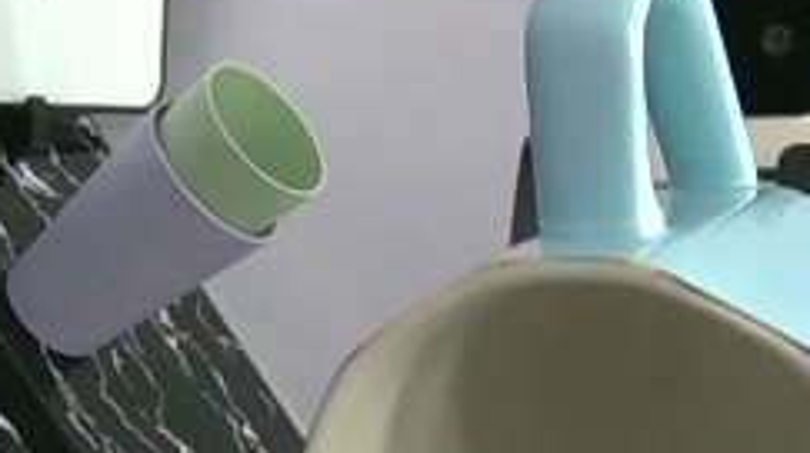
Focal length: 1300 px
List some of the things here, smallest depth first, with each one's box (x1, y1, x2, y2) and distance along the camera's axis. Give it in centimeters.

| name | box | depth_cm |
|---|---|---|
| green cup | [157, 63, 323, 236] | 60.3 |
| purple cup | [7, 110, 270, 356] | 62.9 |

